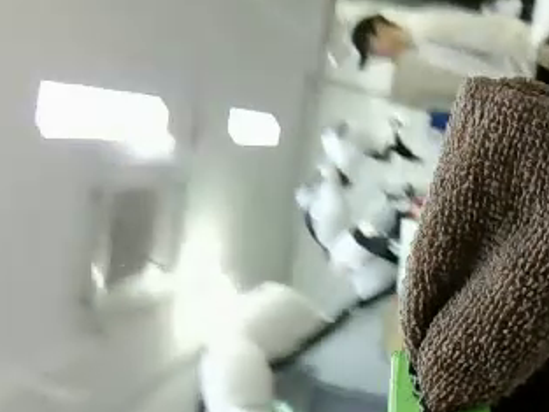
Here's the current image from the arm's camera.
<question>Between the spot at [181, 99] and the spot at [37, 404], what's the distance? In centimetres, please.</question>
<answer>177 cm.</answer>
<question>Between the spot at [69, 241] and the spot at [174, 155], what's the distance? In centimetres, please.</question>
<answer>96 cm.</answer>
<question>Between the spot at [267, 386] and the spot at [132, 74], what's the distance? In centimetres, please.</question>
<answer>223 cm.</answer>
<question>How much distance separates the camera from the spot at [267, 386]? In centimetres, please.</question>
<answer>101 cm.</answer>
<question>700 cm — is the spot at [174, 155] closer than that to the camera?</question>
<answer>Yes.</answer>
